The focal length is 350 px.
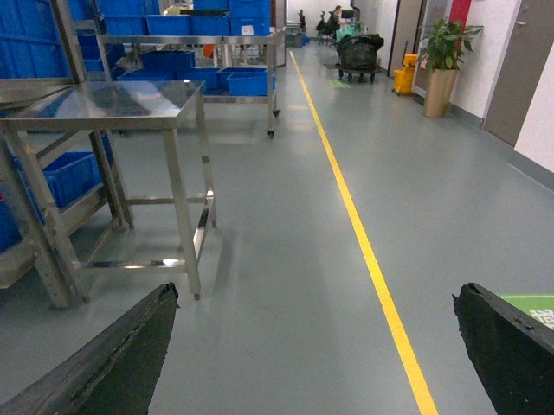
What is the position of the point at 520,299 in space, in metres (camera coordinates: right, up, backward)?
(1.036, -0.370, -1.508)

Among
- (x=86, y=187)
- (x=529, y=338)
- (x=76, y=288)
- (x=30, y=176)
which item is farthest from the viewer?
(x=86, y=187)

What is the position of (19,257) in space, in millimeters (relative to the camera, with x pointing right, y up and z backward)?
(-918, -149, -1215)

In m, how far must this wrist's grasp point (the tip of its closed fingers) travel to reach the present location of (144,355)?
0.047

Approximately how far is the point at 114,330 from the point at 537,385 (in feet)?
0.303

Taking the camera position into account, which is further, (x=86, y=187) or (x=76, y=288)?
(x=86, y=187)

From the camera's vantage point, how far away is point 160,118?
106.5 cm

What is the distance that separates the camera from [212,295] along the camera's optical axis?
1.516 meters

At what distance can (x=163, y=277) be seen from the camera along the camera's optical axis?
1.617 m

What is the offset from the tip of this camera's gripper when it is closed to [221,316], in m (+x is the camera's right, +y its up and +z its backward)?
(-0.258, -0.389, -1.313)

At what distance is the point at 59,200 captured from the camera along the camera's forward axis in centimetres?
157.9

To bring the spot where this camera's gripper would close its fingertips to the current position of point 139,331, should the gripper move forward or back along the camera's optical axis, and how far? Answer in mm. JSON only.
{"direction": "back", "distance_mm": 23}

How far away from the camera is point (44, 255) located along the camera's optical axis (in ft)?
4.184

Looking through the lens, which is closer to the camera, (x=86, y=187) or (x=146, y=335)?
(x=146, y=335)

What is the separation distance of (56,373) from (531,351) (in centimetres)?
9.6

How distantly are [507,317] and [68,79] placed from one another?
1.878 m

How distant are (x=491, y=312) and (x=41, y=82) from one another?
1.704 m

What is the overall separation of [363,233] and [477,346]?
6.272 feet

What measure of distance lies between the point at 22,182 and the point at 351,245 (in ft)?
4.718

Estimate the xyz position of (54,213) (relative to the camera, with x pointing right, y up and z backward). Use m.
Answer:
(-0.814, 0.006, -1.244)

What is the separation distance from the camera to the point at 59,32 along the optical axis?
4.774 feet

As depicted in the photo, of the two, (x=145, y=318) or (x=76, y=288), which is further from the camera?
(x=76, y=288)

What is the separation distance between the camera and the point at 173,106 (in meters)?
1.181

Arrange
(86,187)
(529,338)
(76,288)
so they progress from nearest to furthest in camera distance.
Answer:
(529,338)
(76,288)
(86,187)

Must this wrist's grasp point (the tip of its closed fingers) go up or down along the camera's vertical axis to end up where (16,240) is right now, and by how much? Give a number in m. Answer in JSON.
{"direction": "down", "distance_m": 0.072}

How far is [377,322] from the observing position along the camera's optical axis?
4.548ft

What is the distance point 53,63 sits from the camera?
4.869ft
